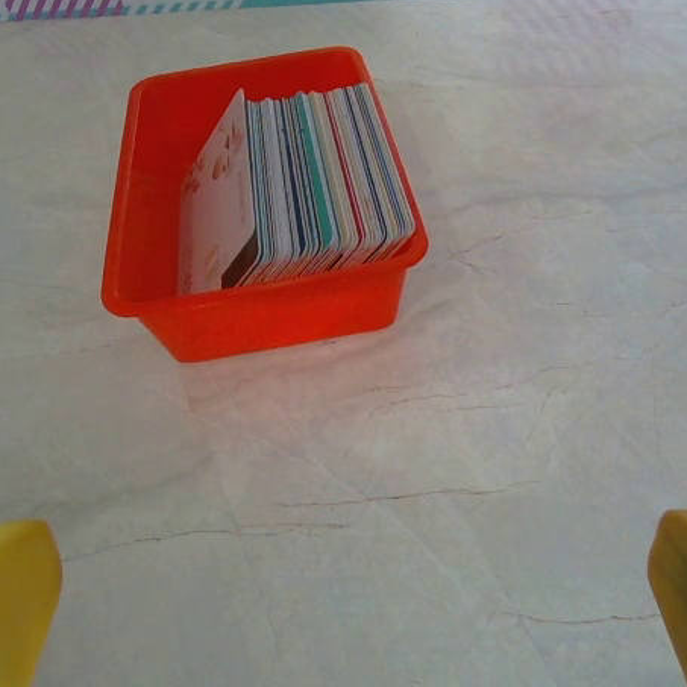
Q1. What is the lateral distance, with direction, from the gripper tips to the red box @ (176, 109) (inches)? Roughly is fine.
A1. 3 to the left

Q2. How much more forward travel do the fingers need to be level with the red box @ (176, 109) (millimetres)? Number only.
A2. 197

